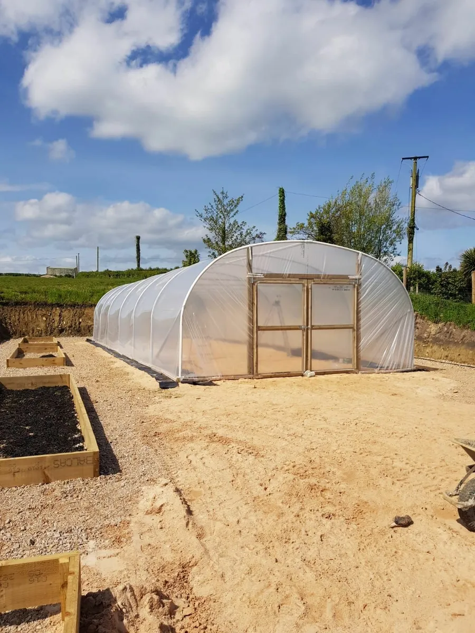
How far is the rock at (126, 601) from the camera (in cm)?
287.1
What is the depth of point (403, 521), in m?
3.869
